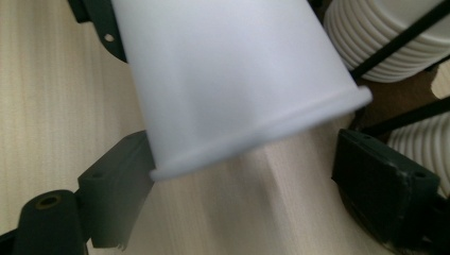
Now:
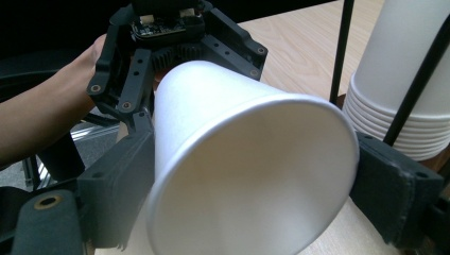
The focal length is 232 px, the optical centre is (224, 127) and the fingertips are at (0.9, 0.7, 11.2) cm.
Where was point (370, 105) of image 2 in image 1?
[378, 10]
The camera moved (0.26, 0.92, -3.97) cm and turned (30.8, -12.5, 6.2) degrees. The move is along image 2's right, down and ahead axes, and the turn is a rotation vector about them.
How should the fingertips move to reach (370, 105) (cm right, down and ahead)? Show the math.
In image 1: (378, 10)
Lens distortion: small
Without the rotation = (378, 10) rotated by (-30.8, 12.5, -6.2) degrees = (427, 117)
Shift in x = 427 - 370 = 57 px
Pixels from centre = 427 - 224 = 203 px
Depth = (focal length * move right - pixels from centre * move ahead) / shift = (232 * 0.26 - 203 * (-3.97)) / 57 = (60.32 - (-805.91)) / 57 = 866.23 / 57 = 15.2 cm
Right of the camera = (x - centre x) * depth / focal length = (370 - 224) * 15.2 / 232 = 9.6 cm
Down from the camera = (y - centre y) * depth / focal length = (105 - 127) * 15.2 / 232 = -1.4 cm
From the fingertips = (right, down, depth) - fingertips = (9.6, -1.4, 15.2) - (0.9, 0.7, 11.2) = (8.7, -2.1, 4.0) cm
Between the fingers? no
